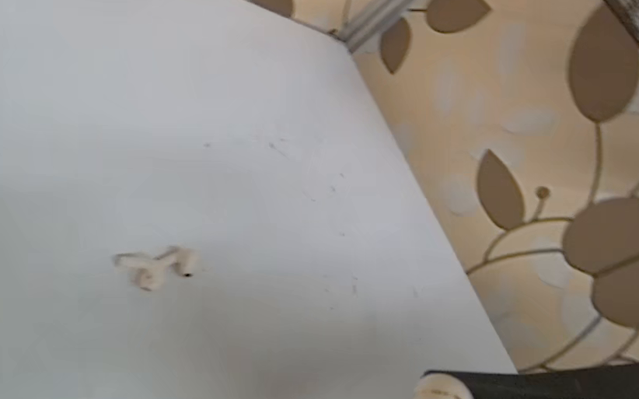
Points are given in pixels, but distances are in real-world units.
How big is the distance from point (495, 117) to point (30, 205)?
0.68m

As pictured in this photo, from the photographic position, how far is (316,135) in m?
0.61

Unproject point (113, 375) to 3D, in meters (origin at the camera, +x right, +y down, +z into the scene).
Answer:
(-0.116, 0.091, 0.282)

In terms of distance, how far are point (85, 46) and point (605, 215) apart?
66.0 cm

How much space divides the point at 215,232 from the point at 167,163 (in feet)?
0.21

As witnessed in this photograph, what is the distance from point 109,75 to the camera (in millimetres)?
392

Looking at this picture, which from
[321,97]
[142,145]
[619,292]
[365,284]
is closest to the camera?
[142,145]

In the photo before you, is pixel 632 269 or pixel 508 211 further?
pixel 508 211

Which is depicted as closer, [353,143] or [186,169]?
[186,169]

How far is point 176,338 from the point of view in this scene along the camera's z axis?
0.33 metres

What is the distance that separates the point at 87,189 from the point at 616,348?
0.68 meters

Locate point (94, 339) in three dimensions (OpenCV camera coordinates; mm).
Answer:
(-127, 73, 282)

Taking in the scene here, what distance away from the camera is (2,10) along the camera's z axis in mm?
338

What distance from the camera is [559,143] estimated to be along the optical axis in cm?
75.6

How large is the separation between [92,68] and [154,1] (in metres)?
0.14

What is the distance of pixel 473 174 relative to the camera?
32.15 inches

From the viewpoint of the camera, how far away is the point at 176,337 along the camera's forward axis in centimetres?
32.6

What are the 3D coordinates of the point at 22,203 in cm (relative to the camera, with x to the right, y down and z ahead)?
(-17.4, 0.2, 28.3)

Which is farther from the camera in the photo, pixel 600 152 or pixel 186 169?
pixel 600 152

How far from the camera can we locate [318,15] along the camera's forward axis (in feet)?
2.67

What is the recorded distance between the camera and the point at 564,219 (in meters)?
0.76

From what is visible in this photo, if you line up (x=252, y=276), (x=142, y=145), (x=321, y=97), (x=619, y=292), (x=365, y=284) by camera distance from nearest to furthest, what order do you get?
(x=142, y=145), (x=252, y=276), (x=365, y=284), (x=321, y=97), (x=619, y=292)

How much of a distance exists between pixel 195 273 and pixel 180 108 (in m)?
0.15
